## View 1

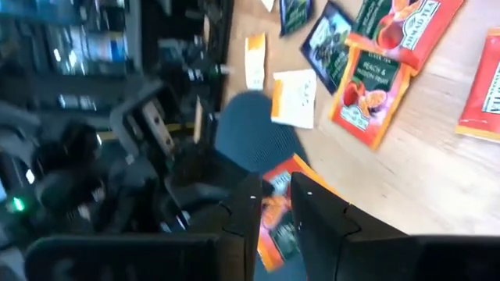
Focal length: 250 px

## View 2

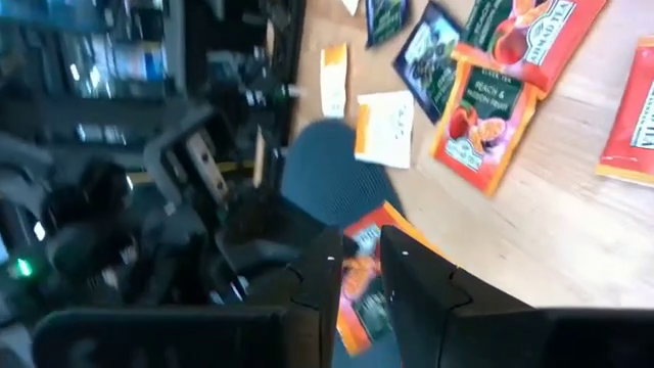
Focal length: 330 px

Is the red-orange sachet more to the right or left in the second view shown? right
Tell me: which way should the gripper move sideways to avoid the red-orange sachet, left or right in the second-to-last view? left
